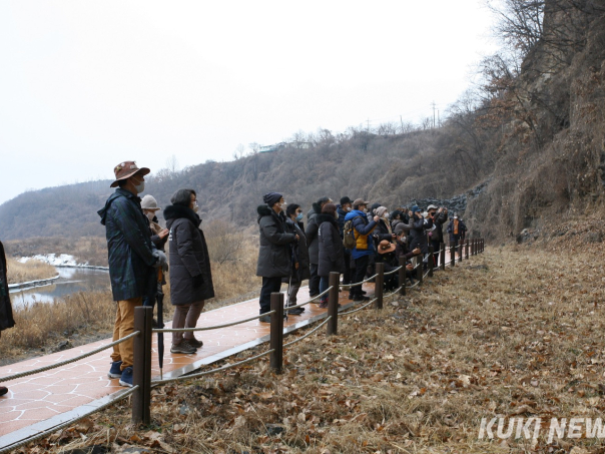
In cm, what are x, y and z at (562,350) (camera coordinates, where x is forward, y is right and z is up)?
(669, 354, -168)

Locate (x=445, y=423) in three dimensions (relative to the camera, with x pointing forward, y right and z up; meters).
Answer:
(4.39, 1.28, -1.76)

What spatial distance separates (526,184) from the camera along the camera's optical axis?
24.9 meters

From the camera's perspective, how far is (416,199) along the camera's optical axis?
141 ft

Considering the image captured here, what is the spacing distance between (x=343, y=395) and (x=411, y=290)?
6208 mm

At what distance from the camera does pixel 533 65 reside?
29630 millimetres

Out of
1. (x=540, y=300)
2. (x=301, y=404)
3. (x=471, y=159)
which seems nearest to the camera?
(x=301, y=404)

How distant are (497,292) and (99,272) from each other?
3903 cm

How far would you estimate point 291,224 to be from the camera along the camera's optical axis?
795 centimetres

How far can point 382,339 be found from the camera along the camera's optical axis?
699 cm

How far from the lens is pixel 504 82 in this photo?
1076 inches

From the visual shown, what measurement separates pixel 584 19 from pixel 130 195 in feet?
78.4

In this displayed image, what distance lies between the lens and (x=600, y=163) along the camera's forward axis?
60.4 ft

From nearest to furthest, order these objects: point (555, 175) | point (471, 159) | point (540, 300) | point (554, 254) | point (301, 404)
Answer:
1. point (301, 404)
2. point (540, 300)
3. point (554, 254)
4. point (555, 175)
5. point (471, 159)

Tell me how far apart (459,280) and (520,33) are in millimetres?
19249

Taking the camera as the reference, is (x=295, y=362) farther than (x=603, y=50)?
No

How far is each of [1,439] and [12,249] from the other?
75.8m

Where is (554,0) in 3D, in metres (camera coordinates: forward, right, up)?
(21.57, 11.07, 9.95)

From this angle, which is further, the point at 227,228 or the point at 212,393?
the point at 227,228

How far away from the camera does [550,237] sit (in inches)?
839

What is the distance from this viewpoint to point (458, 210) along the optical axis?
3675 centimetres

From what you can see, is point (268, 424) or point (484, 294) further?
point (484, 294)

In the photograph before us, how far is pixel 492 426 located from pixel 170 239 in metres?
3.98
